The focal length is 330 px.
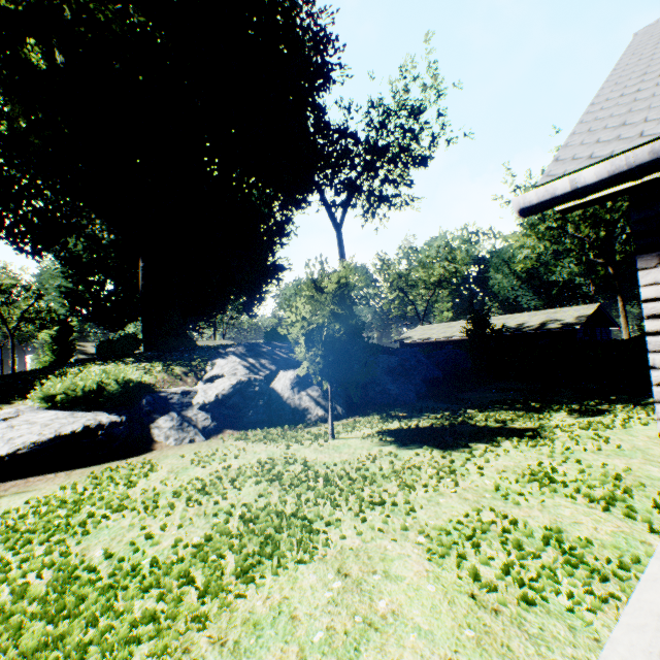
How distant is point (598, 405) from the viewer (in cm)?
1166

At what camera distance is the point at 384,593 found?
3076 mm

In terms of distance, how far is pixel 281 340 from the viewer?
19641mm

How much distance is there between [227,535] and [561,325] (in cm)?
3328

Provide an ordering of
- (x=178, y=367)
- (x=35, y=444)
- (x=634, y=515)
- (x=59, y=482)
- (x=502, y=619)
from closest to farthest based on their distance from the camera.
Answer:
(x=502, y=619), (x=634, y=515), (x=59, y=482), (x=35, y=444), (x=178, y=367)

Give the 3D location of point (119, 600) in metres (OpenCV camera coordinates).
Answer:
(-2.07, 2.66, 3.24)

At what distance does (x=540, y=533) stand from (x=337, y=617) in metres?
2.65

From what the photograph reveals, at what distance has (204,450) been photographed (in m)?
8.70

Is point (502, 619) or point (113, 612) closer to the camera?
point (502, 619)

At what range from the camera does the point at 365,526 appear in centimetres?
441

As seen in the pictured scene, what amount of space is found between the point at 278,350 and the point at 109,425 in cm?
674

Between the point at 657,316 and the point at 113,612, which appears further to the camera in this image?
the point at 113,612

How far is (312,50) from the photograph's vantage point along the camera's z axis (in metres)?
18.2

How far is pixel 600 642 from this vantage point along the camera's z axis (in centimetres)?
245

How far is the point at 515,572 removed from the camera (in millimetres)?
3143

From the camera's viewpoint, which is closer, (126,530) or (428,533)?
(428,533)

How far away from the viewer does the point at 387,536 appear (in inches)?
162

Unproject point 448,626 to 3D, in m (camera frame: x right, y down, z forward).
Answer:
(0.96, 2.41, 2.68)

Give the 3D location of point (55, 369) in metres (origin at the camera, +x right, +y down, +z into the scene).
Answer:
(-13.27, 1.92, 15.93)

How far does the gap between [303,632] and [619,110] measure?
5.27 m

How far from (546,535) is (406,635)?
2.11 metres

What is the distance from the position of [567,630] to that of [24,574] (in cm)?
543

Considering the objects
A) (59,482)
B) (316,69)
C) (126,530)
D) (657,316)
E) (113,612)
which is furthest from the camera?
(316,69)
